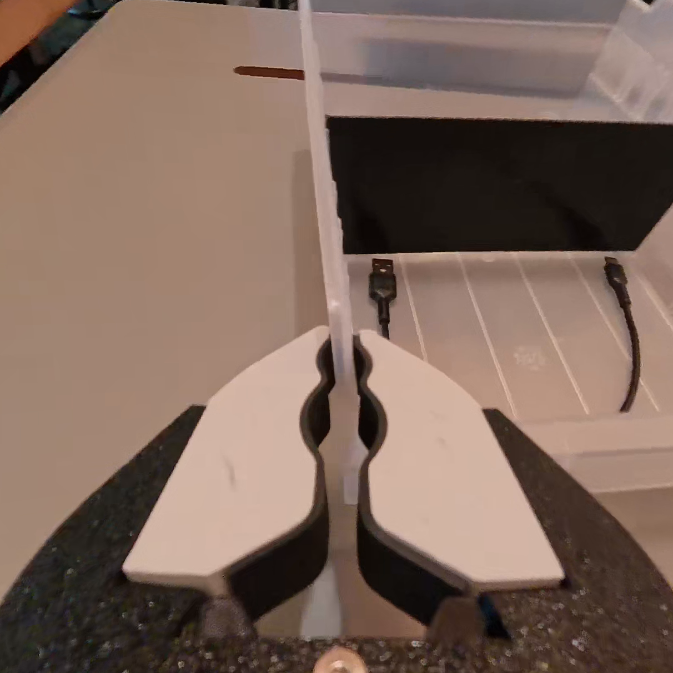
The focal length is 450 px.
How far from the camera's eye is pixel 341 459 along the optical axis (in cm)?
18.0

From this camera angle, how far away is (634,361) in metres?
0.22

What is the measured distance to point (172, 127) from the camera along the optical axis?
35.5cm

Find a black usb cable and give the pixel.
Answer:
[382,294]

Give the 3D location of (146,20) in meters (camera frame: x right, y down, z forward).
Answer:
(-0.193, -0.320, 0.493)

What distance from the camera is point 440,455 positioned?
8.1 centimetres

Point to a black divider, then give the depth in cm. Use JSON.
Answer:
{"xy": [503, 184], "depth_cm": 23.0}

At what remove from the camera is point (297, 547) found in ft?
0.22

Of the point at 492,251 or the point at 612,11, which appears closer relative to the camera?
the point at 492,251

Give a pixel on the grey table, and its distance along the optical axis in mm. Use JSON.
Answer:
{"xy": [99, 242], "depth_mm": 265}

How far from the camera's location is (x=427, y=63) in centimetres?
35.5

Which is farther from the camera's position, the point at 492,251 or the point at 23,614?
the point at 492,251

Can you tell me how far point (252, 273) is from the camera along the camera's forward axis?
0.25 meters

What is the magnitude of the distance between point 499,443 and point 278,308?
17.0 cm

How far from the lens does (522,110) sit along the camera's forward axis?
1.204 feet

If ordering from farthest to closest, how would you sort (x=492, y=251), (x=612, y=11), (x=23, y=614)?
(x=612, y=11), (x=492, y=251), (x=23, y=614)

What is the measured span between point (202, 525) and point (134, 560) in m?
0.01

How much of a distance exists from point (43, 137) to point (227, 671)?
390 mm

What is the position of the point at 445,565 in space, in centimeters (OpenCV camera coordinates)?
(1.6, 3.4, 6.2)
